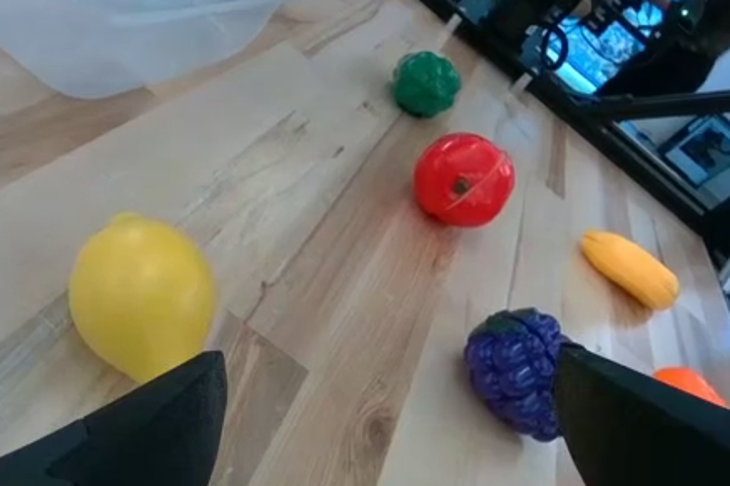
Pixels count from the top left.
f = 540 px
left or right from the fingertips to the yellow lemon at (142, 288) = Left.
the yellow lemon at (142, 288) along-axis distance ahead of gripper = 47 millimetres.
